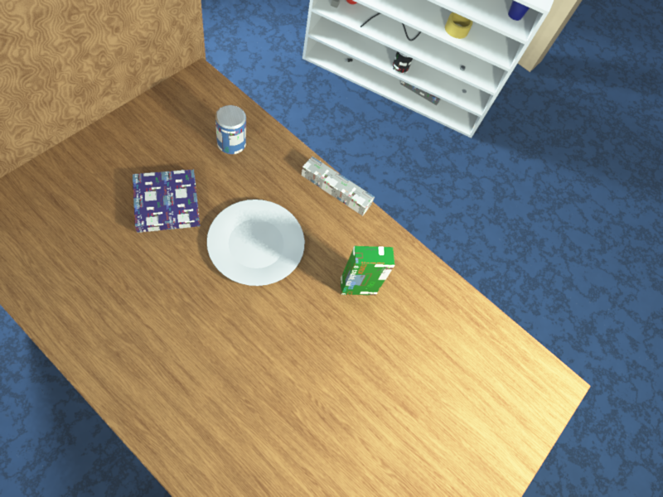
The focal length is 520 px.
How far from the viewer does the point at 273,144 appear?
138.4 cm

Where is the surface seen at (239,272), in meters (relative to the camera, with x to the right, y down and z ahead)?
(-0.213, 0.056, 1.193)

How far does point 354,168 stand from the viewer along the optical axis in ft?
7.087

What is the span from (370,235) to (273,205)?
25.5 centimetres

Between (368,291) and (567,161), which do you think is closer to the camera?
(368,291)

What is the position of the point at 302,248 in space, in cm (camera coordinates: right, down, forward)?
(-6.9, -0.1, 124.1)

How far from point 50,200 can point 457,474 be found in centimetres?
110.1

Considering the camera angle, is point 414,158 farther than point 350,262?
Yes

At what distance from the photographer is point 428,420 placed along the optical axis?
3.676 feet

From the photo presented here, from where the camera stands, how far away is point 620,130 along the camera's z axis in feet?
8.205

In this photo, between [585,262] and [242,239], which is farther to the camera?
[585,262]

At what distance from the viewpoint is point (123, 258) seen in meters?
1.179

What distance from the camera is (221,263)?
47.04 inches

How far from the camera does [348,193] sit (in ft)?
4.270

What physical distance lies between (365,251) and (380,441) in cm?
40.0

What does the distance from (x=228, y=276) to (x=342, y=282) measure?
0.263 meters

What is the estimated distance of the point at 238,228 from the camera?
1.253 metres

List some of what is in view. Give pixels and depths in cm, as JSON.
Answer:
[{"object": "can", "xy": [230, 129], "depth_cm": 125.7}, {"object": "box", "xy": [337, 185], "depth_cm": 130.7}]
